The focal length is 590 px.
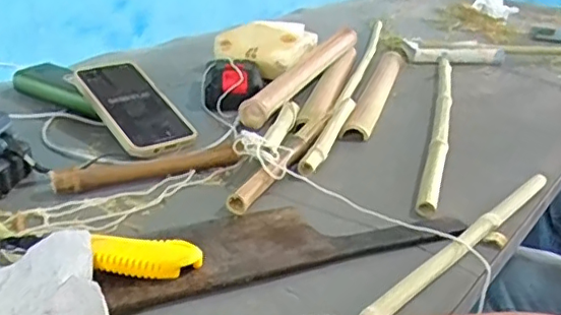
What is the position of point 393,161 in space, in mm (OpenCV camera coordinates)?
(124, 4, 650)

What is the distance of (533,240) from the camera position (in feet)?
3.781

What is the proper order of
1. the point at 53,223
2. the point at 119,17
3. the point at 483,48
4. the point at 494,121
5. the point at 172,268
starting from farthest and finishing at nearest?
the point at 119,17
the point at 483,48
the point at 494,121
the point at 53,223
the point at 172,268

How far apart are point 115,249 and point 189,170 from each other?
171 millimetres

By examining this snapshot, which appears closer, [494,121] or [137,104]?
[137,104]

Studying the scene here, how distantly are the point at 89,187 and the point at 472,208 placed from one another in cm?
35.8

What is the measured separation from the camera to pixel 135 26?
1.545 metres

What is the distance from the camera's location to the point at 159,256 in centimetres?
43.6

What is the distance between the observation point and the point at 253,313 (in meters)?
0.423

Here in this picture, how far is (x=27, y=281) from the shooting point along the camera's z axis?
0.414 m

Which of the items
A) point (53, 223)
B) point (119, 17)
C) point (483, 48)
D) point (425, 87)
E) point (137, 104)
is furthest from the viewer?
point (119, 17)

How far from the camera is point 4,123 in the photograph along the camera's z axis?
1.820 feet

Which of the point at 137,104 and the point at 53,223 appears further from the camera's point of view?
the point at 137,104

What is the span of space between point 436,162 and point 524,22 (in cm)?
83.4

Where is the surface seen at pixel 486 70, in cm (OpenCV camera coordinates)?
(33.3, -14.0, 96.0)

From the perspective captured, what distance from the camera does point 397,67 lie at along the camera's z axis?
934 mm

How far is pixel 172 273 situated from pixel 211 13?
1.388 meters

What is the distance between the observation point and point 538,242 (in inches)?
45.21

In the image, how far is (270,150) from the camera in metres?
0.590

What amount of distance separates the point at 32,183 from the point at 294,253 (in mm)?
278

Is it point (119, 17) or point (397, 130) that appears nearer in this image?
point (397, 130)

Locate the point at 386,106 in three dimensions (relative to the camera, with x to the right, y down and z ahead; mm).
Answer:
(141, -68, 791)

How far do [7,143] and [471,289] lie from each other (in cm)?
42.5
